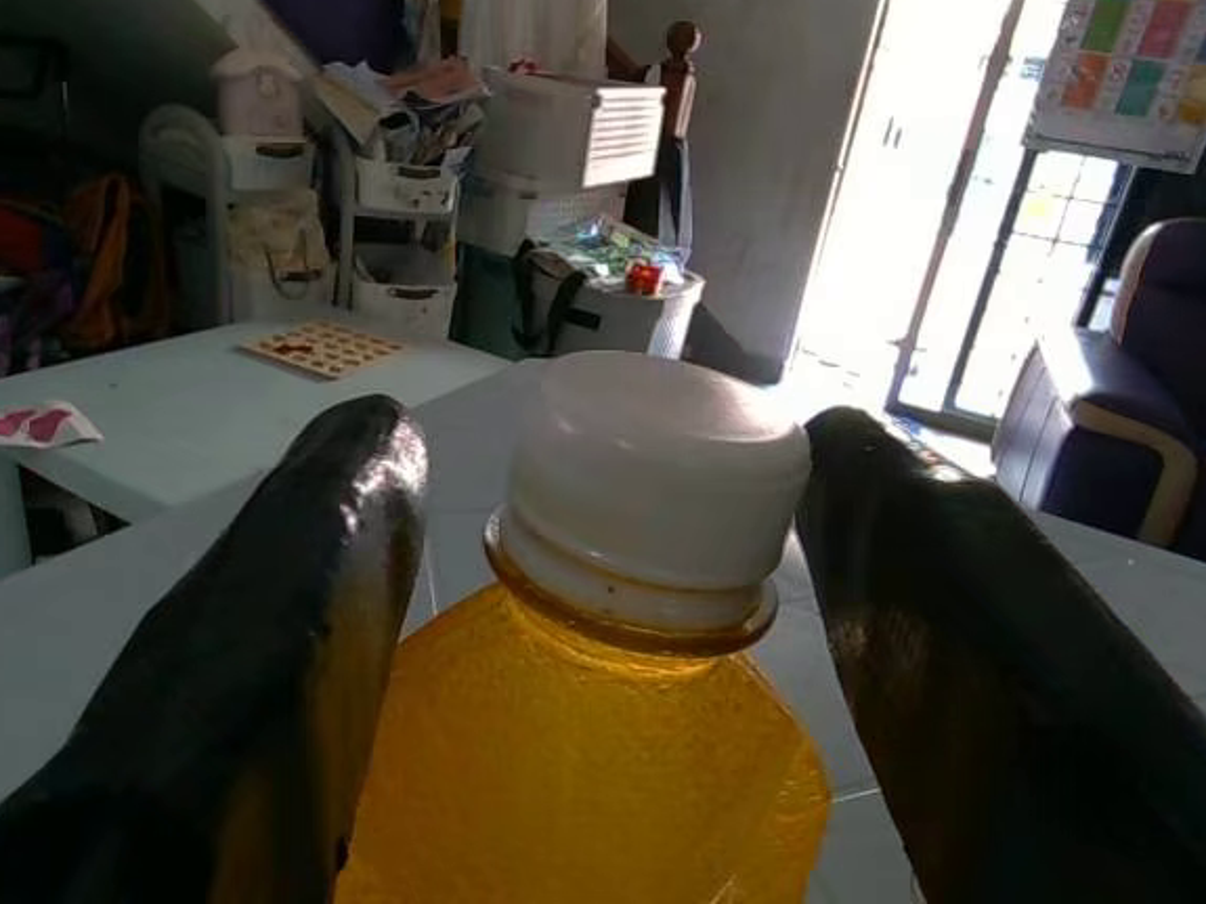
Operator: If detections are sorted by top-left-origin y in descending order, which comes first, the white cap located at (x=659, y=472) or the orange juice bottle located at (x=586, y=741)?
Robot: the orange juice bottle
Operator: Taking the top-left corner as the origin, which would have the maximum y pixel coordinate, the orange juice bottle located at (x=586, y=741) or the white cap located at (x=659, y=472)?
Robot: the orange juice bottle
